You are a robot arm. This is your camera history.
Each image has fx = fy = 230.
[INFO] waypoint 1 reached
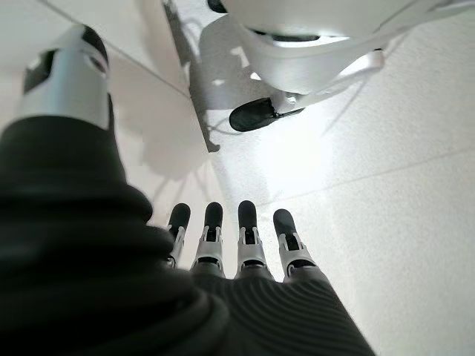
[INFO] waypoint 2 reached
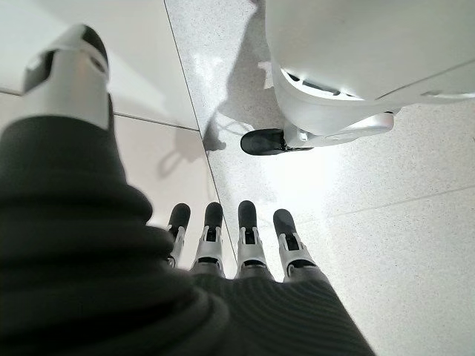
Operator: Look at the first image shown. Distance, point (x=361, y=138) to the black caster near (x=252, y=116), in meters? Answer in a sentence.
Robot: In the real scene, point (x=361, y=138) and the black caster near (x=252, y=116) are separated by 0.259 meters, point to point.
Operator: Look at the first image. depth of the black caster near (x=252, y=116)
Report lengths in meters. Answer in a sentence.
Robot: The z-distance from the camera to the black caster near (x=252, y=116) is 0.526 meters.
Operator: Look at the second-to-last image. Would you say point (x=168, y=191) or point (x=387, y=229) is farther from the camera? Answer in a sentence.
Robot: Between point (x=168, y=191) and point (x=387, y=229), the object deeper in the scene is point (x=387, y=229).
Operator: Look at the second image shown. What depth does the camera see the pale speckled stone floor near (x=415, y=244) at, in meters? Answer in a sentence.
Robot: The pale speckled stone floor near (x=415, y=244) sits 0.576 meters from the camera.
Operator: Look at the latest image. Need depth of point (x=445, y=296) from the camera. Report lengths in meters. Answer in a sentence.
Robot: The camera sees point (x=445, y=296) at a depth of 0.579 meters.
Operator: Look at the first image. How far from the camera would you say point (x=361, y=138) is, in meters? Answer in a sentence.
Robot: Measured from the camera, point (x=361, y=138) is 0.551 meters away.
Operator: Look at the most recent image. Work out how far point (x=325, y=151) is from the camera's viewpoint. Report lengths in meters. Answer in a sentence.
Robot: The camera sees point (x=325, y=151) at a depth of 0.574 meters.
